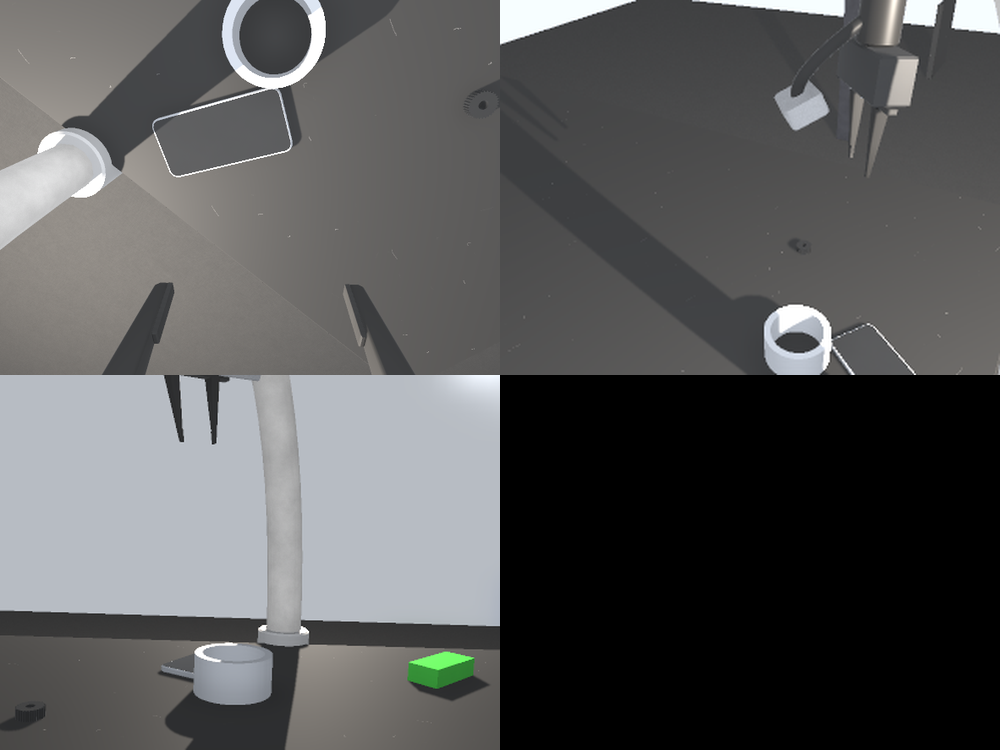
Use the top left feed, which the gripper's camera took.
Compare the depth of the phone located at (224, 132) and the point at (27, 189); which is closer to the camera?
the point at (27, 189)
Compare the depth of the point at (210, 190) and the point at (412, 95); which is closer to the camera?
the point at (412, 95)
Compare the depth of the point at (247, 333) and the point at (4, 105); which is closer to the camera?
the point at (4, 105)
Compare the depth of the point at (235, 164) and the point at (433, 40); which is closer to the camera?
the point at (433, 40)
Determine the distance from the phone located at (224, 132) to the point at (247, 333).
1.450 m
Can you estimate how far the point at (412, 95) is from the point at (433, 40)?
0.054 m
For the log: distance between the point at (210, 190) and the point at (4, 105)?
1.265 m
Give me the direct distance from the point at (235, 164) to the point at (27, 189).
0.217 m
